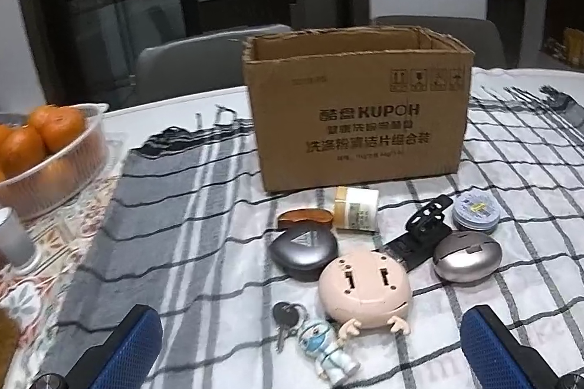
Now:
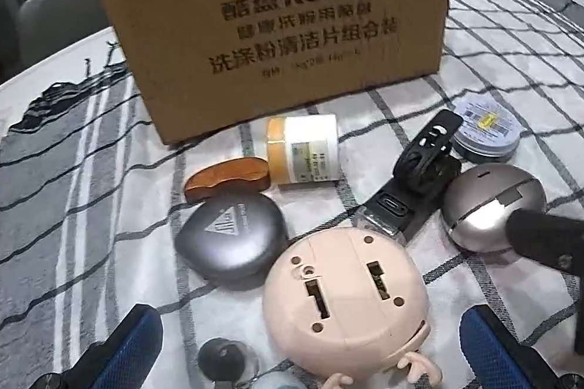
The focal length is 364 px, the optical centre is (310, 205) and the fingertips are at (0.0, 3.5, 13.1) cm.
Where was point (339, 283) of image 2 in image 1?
[363, 274]
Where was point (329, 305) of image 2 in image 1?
[355, 283]
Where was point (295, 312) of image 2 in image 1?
[337, 284]
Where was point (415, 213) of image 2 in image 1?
[414, 252]
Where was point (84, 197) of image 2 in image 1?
[199, 212]
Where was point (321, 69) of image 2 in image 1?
[375, 161]
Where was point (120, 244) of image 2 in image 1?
[228, 243]
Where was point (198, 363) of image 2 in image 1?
[271, 314]
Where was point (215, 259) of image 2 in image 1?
[294, 258]
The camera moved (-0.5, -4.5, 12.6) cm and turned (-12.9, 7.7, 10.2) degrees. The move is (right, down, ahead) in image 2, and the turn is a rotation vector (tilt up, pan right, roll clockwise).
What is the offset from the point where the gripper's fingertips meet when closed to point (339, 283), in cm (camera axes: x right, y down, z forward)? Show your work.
In image 1: (363, 274)
Lens distortion: small
Without the rotation = (363, 274) rotated by (12.9, -7.7, -10.2) degrees = (317, 185)
Parallax in y = 185 - 283 = -98 px
Pixels from centre = 185 - 205 = -20 px
Depth = (focal length · move down - pixels from centre · move ahead) / parallax = (364 · (-4.5) - (-20) · 12.6) / (-98) = (-1638 - (-252)) / (-98) = -1386 / (-98) = 14.1 cm
Right of the camera = (x - centre x) · depth / focal length = (339 - 310) · 14.1 / 364 = 1.1 cm
Down from the camera = (y - centre y) · depth / focal length = (283 - 205) · 14.1 / 364 = 3.0 cm
From the fingertips = (right, down, depth) - fingertips = (1.1, 3.0, 14.1) - (0.0, 3.5, 13.1) = (1.1, -0.5, 1.0) cm
Between the fingers? maybe
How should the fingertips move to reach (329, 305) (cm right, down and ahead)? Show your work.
In image 1: (355, 283)
Lens distortion: small
Without the rotation = (355, 283) rotated by (12.9, -7.7, -10.2) degrees = (311, 195)
Parallax in y = 195 - 305 = -110 px
Pixels from centre = 195 - 205 = -10 px
Depth = (focal length · move down - pixels from centre · move ahead) / parallax = (364 · (-4.5) - (-10) · 12.6) / (-110) = (-1638 - (-126)) / (-110) = -1512 / (-110) = 13.7 cm
Right of the camera = (x - centre x) · depth / focal length = (329 - 310) · 13.7 / 364 = 0.7 cm
Down from the camera = (y - centre y) · depth / focal length = (305 - 205) · 13.7 / 364 = 3.8 cm
From the fingertips = (right, down, depth) - fingertips = (0.7, 3.8, 13.7) - (0.0, 3.5, 13.1) = (0.7, 0.3, 0.6) cm
Between the fingers? maybe
